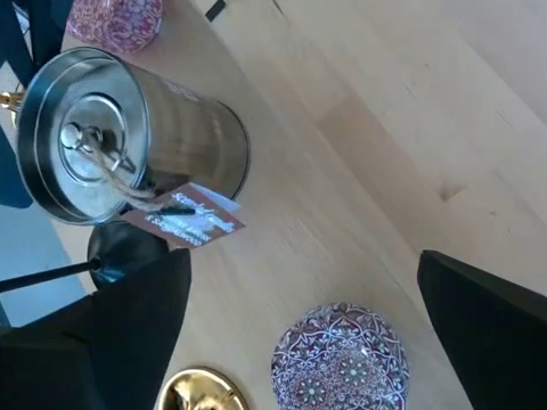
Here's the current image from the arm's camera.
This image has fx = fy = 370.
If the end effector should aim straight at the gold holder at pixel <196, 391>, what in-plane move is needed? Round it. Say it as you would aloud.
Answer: Left by six centimetres / down by fourteen centimetres.
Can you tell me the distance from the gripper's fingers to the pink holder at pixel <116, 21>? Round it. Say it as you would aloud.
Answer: Twenty centimetres.
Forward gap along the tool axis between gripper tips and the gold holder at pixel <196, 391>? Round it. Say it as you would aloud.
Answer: Eight centimetres.
